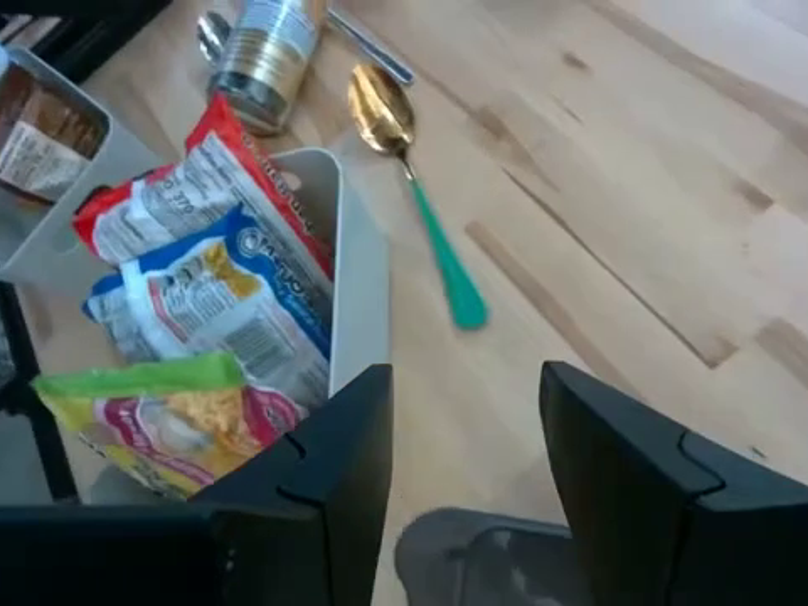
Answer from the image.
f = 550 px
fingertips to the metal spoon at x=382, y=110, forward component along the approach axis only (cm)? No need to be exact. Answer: 29cm ahead.
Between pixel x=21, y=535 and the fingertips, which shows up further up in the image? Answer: The fingertips are further up in the image.
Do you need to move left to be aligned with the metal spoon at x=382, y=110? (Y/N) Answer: Y
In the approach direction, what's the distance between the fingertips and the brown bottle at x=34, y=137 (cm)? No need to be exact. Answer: 28cm in the pointing direction.
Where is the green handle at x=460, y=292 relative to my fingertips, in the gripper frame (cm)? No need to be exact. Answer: Go 1cm right, 6cm down and 21cm forward.
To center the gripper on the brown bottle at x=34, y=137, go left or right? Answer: Left, I think.
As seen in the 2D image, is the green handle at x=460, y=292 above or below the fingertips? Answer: In the 2D image, the green handle at x=460, y=292 is above the fingertips.
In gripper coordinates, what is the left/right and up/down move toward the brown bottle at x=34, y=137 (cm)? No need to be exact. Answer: You'd move 27cm left and 3cm up.
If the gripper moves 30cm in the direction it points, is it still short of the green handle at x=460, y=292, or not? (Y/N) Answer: N
